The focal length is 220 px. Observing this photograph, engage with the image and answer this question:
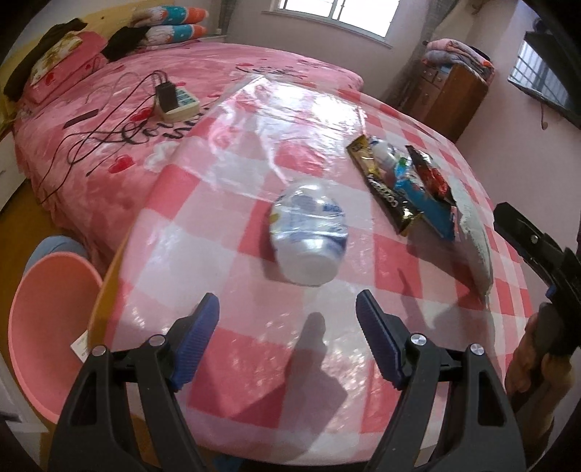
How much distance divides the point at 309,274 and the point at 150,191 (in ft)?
0.476

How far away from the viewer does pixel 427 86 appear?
3.995 ft

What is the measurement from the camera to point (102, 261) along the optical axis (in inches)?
14.58

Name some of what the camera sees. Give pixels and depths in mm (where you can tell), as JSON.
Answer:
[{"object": "pink bed", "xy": [120, 120], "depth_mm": 406}, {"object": "crushed clear plastic bottle", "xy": [309, 236]}, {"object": "wooden cabinet", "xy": [450, 90], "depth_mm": 924}, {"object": "power strip", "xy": [188, 109], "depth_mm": 428}, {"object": "pink basin", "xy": [47, 326]}, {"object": "pink checked table", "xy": [225, 254], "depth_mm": 157}]

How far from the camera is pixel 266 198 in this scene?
196 millimetres

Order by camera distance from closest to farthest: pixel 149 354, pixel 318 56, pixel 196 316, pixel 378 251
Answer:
1. pixel 149 354
2. pixel 196 316
3. pixel 378 251
4. pixel 318 56

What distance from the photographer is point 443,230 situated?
206 millimetres

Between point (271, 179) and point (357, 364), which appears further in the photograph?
point (271, 179)

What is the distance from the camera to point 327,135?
293 millimetres

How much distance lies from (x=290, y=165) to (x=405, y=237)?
0.143m

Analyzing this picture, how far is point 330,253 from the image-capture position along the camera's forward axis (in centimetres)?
14.1

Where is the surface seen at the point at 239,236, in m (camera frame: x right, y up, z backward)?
(-0.036, 0.000, -0.168)

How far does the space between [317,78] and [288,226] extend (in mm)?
949

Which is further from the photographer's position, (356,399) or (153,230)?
(153,230)

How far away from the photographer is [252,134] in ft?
0.836

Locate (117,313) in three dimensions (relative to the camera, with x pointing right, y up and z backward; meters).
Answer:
(-0.104, -0.046, -0.101)

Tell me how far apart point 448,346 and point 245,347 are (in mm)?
176

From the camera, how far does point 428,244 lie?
0.687ft
